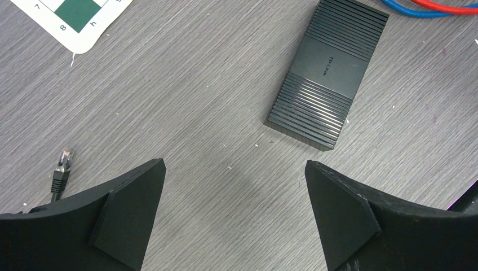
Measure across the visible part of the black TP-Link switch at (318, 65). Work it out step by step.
True span ≈ 6.3 cm
Edge pixels: (296, 56), (359, 84)
Span in pixels = √((359 − 296)² + (84 − 56)²) = 69 px
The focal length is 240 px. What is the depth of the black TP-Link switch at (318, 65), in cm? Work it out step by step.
Depth = focal length × true span / span in pixels = 240 × 6.3 / 69 = 21.9 cm
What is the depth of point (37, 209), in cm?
7.7
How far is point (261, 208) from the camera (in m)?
0.238
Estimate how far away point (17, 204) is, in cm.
24.3
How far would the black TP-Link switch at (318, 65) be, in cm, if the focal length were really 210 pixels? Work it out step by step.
Depth = focal length × true span / span in pixels = 210 × 6.3 / 69 = 19.2 cm
